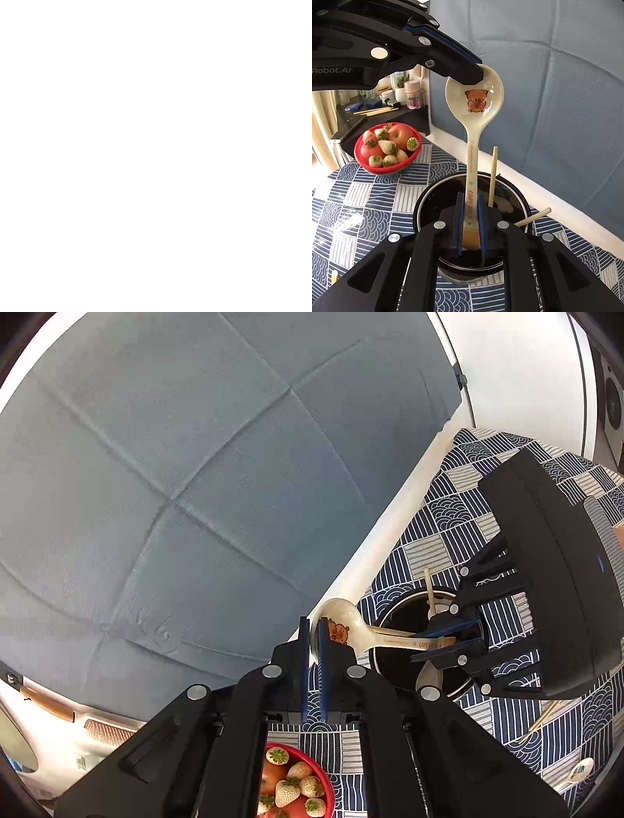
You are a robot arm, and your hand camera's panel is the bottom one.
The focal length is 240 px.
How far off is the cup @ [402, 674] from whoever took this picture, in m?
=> Close to 0.199 m.
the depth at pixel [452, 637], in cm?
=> Estimated at 16.0 cm.
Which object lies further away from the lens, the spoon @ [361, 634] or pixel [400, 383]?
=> Pixel [400, 383] is the farther one.
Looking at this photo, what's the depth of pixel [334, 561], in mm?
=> Pixel [334, 561] sits about 434 mm away.
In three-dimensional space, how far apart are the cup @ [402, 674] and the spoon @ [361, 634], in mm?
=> roughly 108 mm
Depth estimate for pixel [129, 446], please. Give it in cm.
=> Approximately 17.4 cm.
